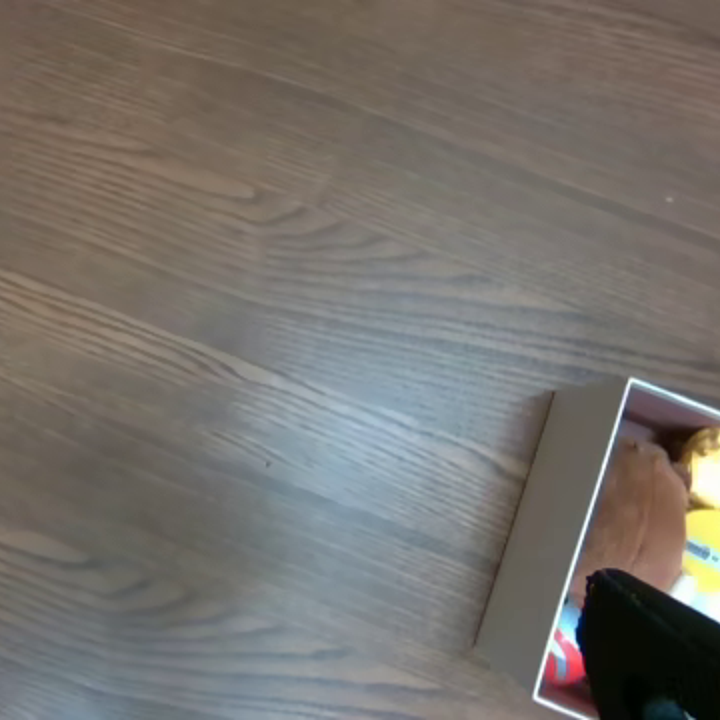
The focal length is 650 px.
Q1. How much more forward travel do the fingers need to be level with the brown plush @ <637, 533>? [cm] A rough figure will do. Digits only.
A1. 23

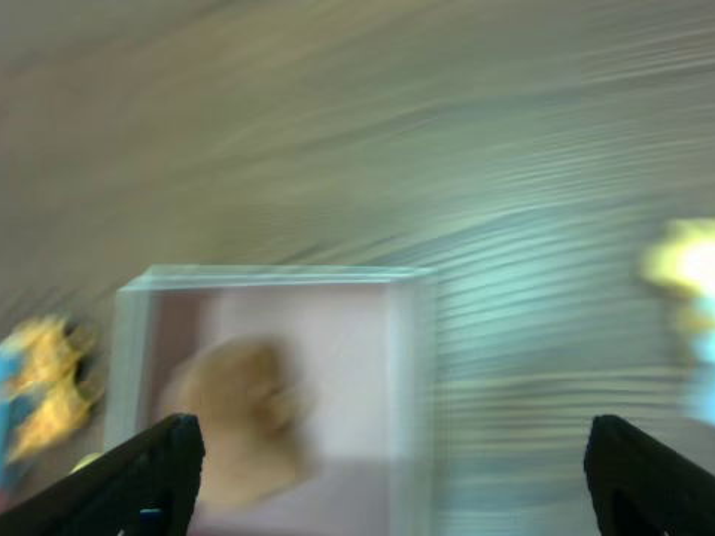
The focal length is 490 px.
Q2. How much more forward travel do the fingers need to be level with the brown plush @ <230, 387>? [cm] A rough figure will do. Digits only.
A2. 19

